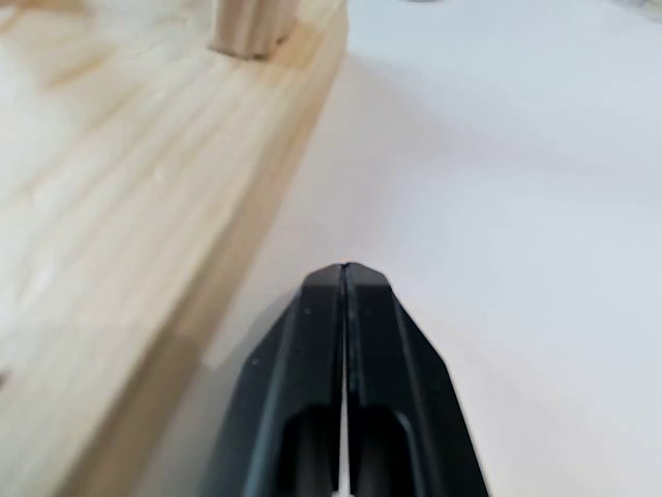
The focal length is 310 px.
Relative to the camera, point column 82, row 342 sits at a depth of 64 millimeters.
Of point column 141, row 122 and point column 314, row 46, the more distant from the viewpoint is point column 314, row 46.
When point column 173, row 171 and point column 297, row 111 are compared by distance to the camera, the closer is point column 173, row 171.
